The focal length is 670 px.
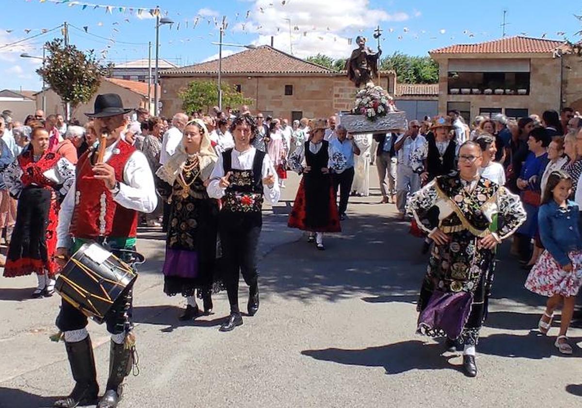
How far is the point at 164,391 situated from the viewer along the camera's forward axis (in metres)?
4.56

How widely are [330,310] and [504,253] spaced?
384 centimetres

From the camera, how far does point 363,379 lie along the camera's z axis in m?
4.84

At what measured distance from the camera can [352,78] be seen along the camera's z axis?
44.5 feet

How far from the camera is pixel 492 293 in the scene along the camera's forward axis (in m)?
7.28

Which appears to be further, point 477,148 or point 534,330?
point 534,330

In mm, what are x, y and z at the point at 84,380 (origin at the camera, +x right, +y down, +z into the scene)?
(-1314, 1122, 4270)

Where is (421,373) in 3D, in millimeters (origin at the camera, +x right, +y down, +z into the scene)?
(962, 1252, 4953)

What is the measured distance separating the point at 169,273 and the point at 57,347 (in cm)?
117

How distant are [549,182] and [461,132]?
16.6 feet

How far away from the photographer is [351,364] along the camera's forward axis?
514 centimetres

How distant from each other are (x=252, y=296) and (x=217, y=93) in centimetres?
4113

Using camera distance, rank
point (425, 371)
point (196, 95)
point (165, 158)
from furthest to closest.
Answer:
point (196, 95) → point (165, 158) → point (425, 371)

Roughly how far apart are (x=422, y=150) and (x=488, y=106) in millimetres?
33660

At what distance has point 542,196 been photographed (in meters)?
5.83

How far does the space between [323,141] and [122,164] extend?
5.65m

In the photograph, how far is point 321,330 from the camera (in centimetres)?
600

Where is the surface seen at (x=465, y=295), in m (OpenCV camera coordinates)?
(1.29, 0.68, 4.96)

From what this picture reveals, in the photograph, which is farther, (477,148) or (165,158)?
(165,158)

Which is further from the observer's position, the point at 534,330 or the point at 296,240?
the point at 296,240

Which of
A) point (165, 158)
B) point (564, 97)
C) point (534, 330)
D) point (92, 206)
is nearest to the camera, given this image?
point (92, 206)

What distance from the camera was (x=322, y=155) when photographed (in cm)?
962

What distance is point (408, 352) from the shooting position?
542cm
